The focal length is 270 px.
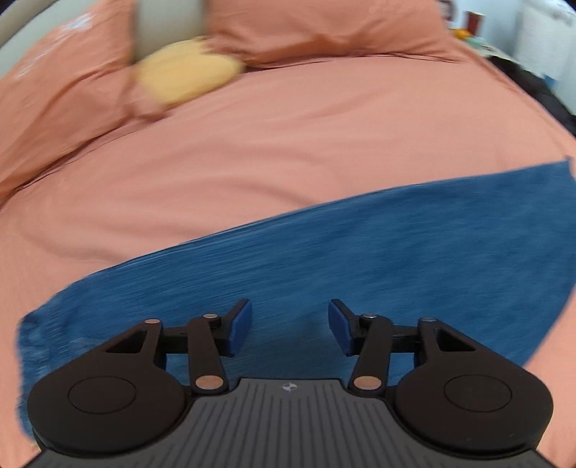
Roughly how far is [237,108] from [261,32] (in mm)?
224

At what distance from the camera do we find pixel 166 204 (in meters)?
0.336

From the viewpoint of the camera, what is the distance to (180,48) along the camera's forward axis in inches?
19.93

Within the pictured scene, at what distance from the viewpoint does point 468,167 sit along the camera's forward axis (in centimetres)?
33.2

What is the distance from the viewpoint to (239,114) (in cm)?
42.1

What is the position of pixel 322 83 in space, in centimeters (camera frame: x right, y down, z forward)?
(6.8, -31.2, 45.8)

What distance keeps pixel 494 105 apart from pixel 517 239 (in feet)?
1.314

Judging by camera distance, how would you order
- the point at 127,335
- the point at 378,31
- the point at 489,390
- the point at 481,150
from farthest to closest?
the point at 378,31, the point at 481,150, the point at 127,335, the point at 489,390

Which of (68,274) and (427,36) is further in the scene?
(427,36)

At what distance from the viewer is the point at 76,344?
0.219 m

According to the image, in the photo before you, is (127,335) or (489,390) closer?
(489,390)

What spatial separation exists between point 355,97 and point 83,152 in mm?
580

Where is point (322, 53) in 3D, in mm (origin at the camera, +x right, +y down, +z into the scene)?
(80, -440, 510)

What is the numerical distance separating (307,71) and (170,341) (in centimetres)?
57.5

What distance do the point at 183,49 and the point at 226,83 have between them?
0.190 metres

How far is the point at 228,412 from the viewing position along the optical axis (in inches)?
1.98

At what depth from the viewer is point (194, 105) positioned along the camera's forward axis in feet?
1.511

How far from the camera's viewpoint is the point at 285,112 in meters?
0.412

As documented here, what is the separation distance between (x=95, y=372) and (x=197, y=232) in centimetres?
26.6

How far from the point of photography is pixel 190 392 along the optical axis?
58 mm

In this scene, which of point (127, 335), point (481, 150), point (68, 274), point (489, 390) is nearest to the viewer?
point (489, 390)

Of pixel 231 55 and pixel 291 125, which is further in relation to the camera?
pixel 231 55

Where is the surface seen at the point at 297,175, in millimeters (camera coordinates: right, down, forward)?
(12, -85, 339)
